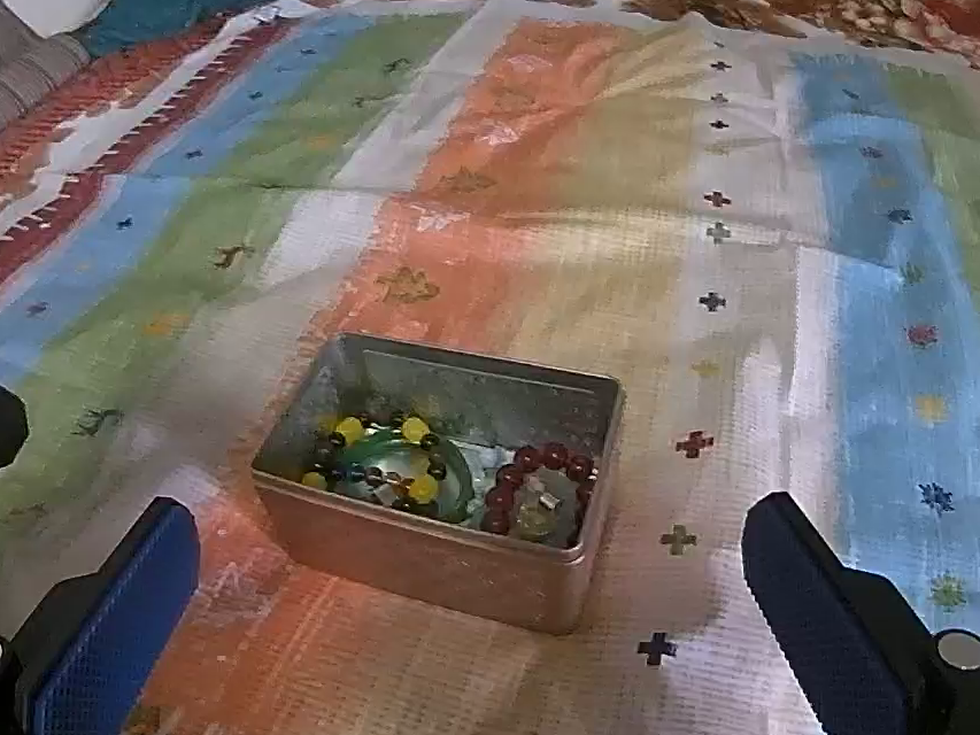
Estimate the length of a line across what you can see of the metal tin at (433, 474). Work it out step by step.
True size ≈ 11.2 cm
Edges: (406, 595), (462, 353)
Apparent size = sqrt((462 - 406)^2 + (595 - 353)^2) = 248 px
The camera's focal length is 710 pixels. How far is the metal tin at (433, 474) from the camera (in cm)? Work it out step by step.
Depth = focal length * true size / apparent size = 710 * 11.2 / 248 = 32.1 cm
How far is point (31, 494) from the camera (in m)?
0.332
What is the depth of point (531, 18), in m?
0.766
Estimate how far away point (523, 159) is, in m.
0.554
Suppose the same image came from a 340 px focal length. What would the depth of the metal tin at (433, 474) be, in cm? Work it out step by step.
Depth = focal length * true size / apparent size = 340 * 11.2 / 248 = 15.4 cm
